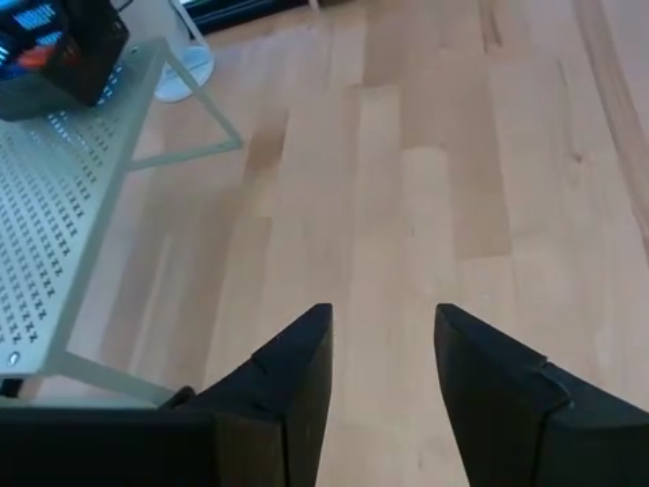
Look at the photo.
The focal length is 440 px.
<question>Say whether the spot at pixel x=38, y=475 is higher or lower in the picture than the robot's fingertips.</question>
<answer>lower</answer>
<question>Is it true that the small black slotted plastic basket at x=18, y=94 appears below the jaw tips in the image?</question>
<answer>no</answer>
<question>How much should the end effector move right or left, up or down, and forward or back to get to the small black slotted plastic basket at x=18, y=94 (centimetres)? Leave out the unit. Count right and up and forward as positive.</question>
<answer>[-28.9, 5.3, 29.6]</answer>
